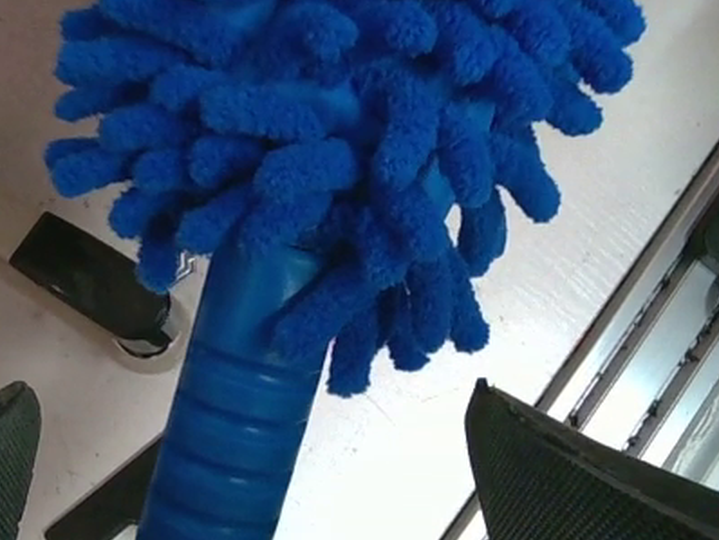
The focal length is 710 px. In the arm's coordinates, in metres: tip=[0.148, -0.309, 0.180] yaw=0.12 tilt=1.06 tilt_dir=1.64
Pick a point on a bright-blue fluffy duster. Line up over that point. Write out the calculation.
Bright-blue fluffy duster: at (317, 64)
Going straight down, the gripper lands at: (250, 400)
Error right in the picture ≈ 0.004 m
Error up in the picture ≈ 0.041 m
Picture right, in the arm's axes = (cos(yaw), sin(yaw)) = (cos(0.12), sin(0.12)) = (0.993, 0.120)
Picture up, in the arm's axes = (-sin(yaw), cos(yaw)) = (-0.120, 0.993)
Move = error right · picture right + error up · picture up = 0.004 · (0.993, 0.120) + 0.041 · (-0.120, 0.993) = (-0.001, 0.041) m
Target = tip + move = (0.148, -0.309) + (-0.001, 0.041) = (0.147, -0.268) m
Distance to move = √((-0.001)² + 0.041²) = 0.041 m
Lined up to begin with (within 0.02 m)? 0.041 ≥ 0.02, so no
